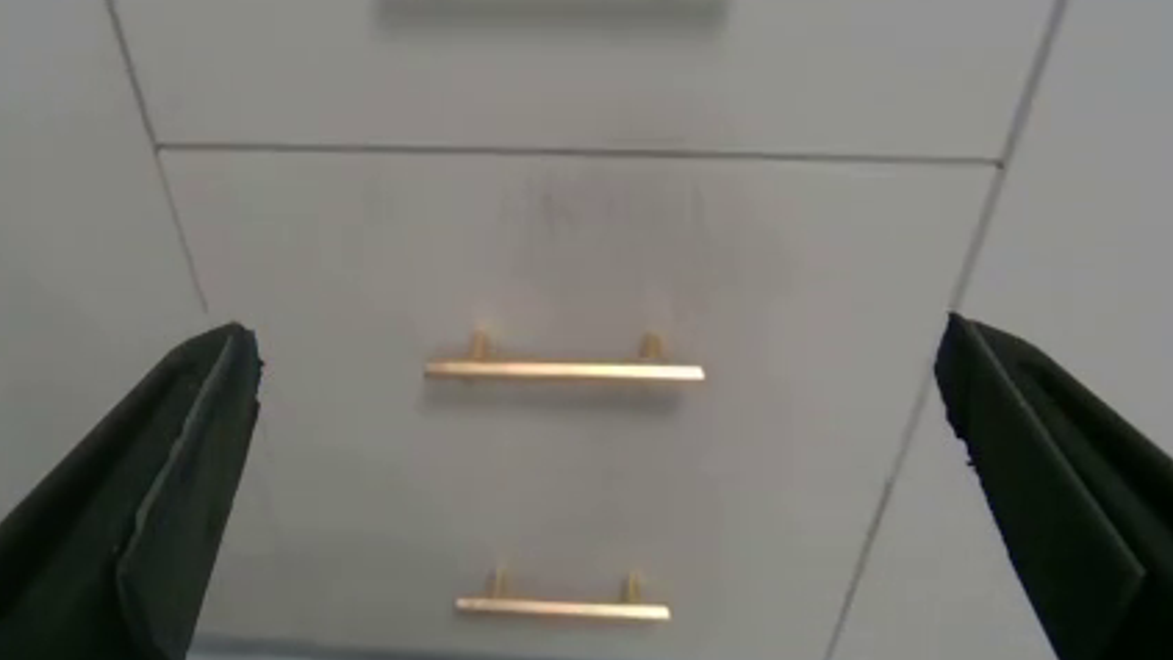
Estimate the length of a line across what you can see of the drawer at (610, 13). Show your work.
Actual size ~ 42.5 cm
Opposite edges: (120, 13), (1046, 13)
Size in pixels = 1046 - 120 = 926 px
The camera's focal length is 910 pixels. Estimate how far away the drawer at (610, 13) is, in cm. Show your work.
Depth = focal length * actual size / size in pixels = 910 * 42.5 / 926 = 41.8 cm
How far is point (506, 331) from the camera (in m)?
0.55
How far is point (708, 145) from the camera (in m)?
0.46
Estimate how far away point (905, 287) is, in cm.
51.2
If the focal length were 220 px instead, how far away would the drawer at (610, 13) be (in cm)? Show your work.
Depth = focal length * actual size / size in pixels = 220 * 42.5 / 926 = 10.1 cm
